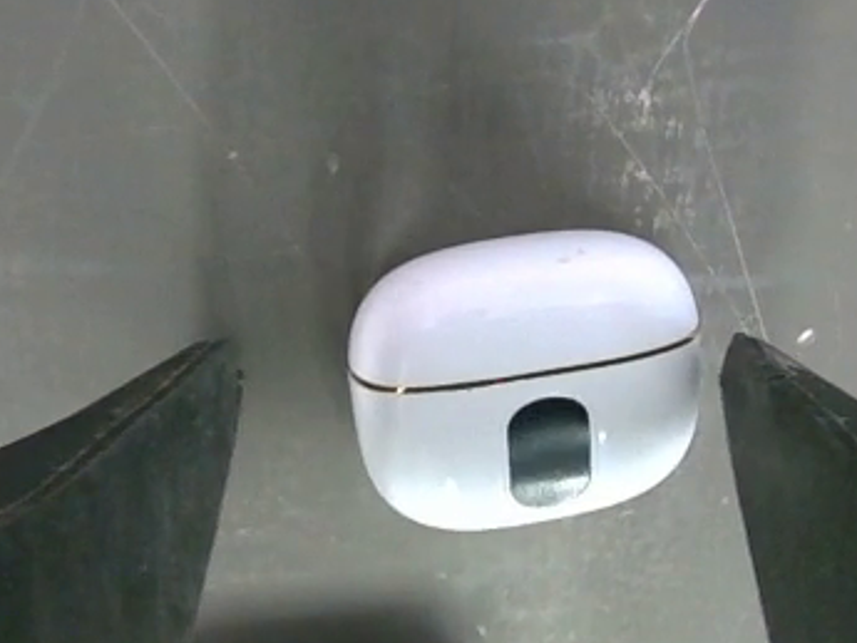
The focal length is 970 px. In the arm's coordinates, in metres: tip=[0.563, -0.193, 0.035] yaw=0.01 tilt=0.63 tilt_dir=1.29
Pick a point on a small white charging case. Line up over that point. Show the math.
Small white charging case: at (525, 368)
Spot straight below the gripper: (476, 364)
Gap right in the image ≈ 0.005 m
Gap up in the image ≈ 0.004 m
Image right, in the arm's axes = (cos(yaw), sin(yaw)) = (cos(0.01), sin(0.01)) = (1.000, 0.010)
Image up, in the arm's axes = (-sin(yaw), cos(yaw)) = (-0.010, 1.000)
Move = gap right × image right + gap up × image up = 0.005 × (1.000, 0.010) + 0.004 × (-0.010, 1.000) = (0.005, 0.004) m
Target = tip + move = (0.563, -0.193) + (0.005, 0.004) = (0.568, -0.189) m
Length of the move = √(0.005² + 0.004²) = 0.006 m
Lined up before moving (within 0.02 m)? 0.006 < 0.02, so yes
